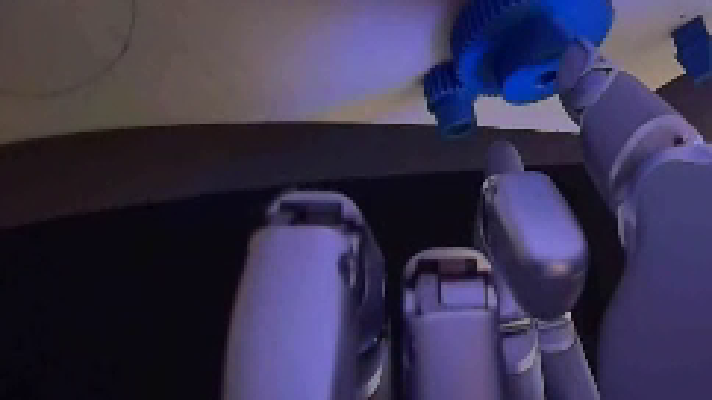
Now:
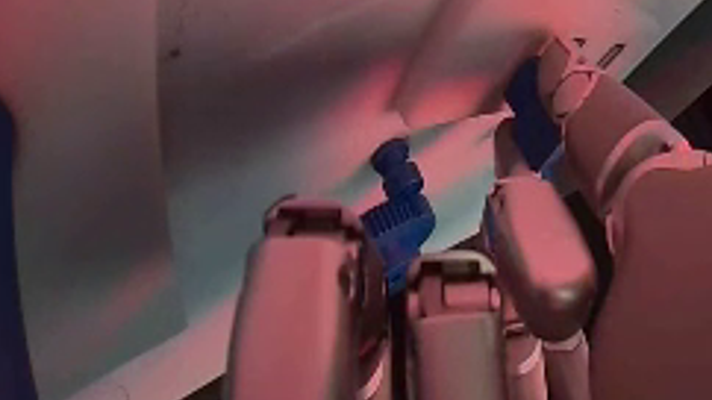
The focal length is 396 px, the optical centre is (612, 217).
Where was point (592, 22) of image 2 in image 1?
out of view
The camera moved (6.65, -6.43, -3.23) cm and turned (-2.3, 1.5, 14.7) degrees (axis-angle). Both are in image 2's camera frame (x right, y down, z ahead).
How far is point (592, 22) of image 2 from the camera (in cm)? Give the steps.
Match in image 1: out of view, so can't triangulate
Depth by eye ≈ 13.8 cm
